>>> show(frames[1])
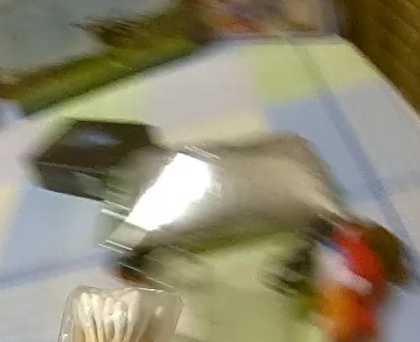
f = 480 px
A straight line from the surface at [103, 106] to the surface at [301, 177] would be 37.0 centimetres long.
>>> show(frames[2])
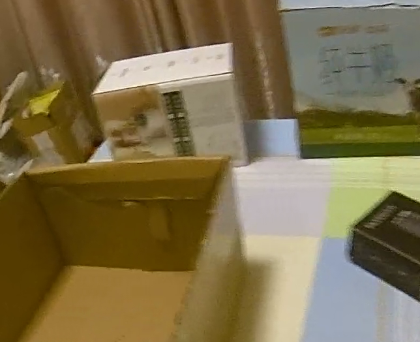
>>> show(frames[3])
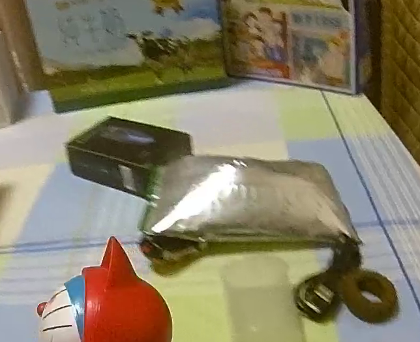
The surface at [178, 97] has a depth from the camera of 75.9 centimetres.
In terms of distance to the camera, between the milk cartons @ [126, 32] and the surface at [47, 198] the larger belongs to the milk cartons @ [126, 32].
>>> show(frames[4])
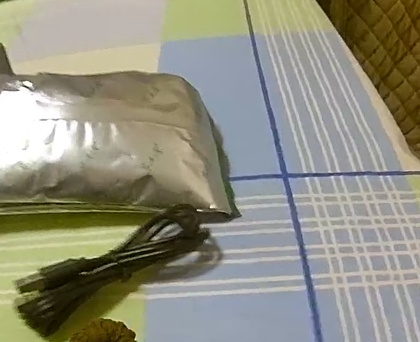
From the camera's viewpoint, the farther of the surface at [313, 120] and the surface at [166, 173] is the surface at [313, 120].
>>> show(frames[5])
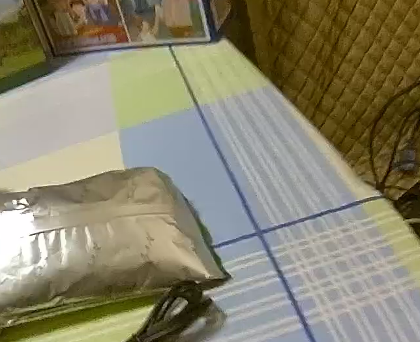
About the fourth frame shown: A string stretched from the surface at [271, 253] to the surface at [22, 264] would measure 12.7 centimetres.
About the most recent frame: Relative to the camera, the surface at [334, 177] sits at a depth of 35.0 centimetres.
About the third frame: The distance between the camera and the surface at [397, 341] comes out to 33.7 centimetres.
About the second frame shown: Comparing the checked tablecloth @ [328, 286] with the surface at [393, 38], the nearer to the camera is the checked tablecloth @ [328, 286].
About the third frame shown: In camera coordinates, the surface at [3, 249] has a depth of 46.6 centimetres.
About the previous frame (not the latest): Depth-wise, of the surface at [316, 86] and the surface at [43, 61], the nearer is the surface at [316, 86].
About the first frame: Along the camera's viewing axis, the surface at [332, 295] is 30.1 centimetres out.
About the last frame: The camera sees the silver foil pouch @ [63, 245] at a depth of 27.0 centimetres.
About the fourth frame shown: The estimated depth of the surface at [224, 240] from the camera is 24.3 centimetres.
